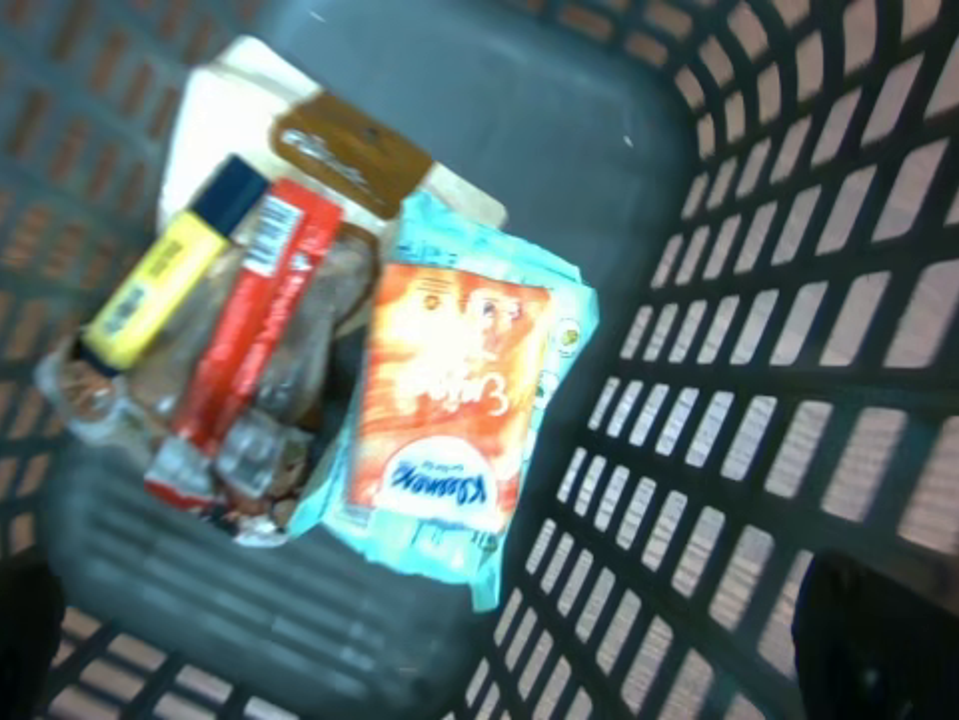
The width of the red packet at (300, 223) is 2.8 cm.
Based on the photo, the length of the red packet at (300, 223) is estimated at 12.3 cm.
